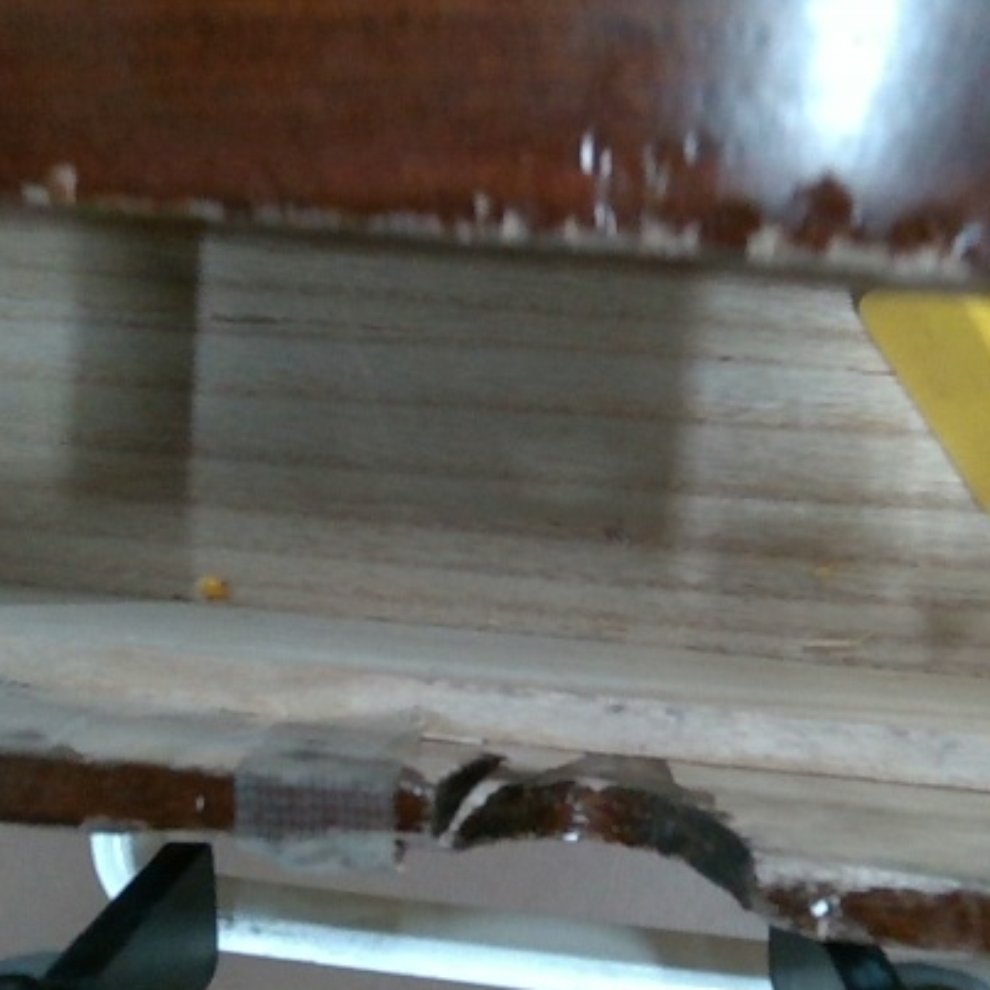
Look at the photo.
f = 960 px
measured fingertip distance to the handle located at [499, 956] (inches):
0.4
